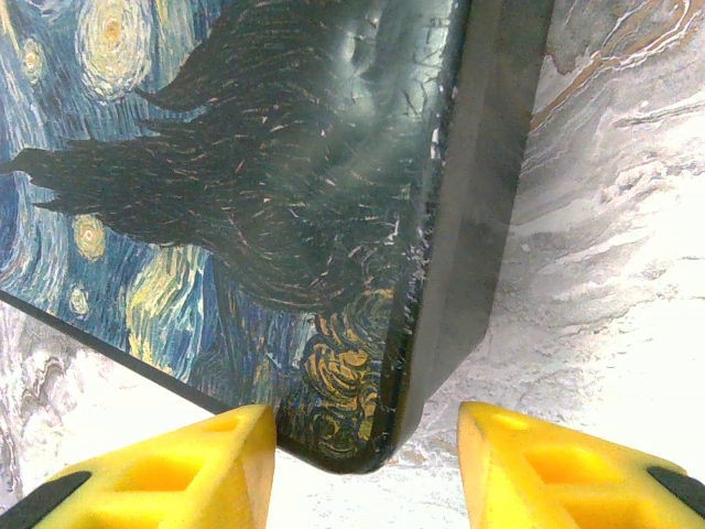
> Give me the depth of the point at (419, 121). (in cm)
Somewhere near 7.0 centimetres.
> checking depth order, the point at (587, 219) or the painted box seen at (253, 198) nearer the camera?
The nearer one is the painted box seen at (253, 198).
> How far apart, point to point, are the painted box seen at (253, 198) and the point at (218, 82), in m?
0.026 metres or so.
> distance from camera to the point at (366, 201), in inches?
I'd estimate 3.0 inches.
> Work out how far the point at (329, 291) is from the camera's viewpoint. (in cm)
Looks like 8.3 centimetres.
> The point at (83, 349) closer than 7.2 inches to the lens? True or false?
false
